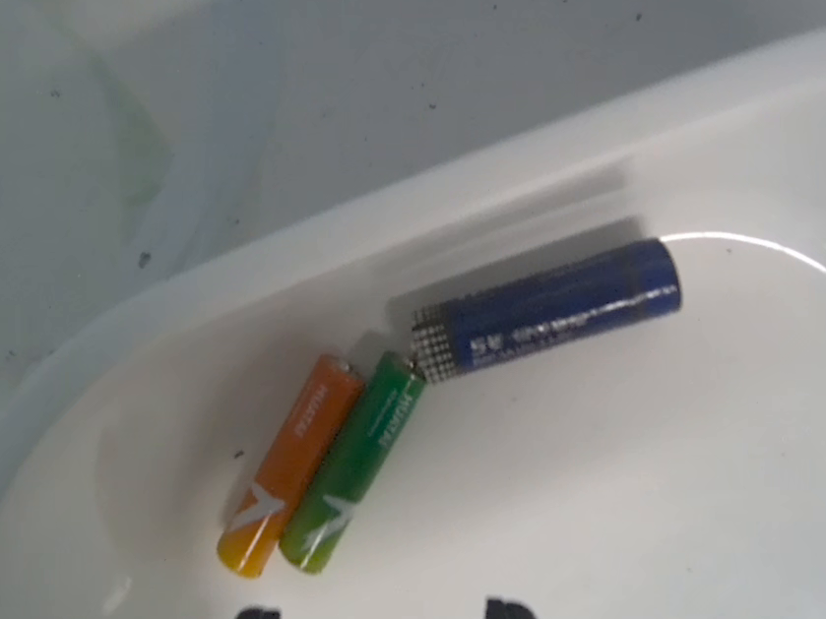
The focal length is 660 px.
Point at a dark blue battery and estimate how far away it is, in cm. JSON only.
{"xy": [608, 290], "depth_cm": 11.5}
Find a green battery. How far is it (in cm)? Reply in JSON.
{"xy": [392, 393], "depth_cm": 12.4}
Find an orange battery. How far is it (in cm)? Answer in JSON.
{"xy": [333, 385], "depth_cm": 12.6}
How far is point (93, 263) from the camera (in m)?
0.141
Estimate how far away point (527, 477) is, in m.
0.126
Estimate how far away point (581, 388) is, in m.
0.125
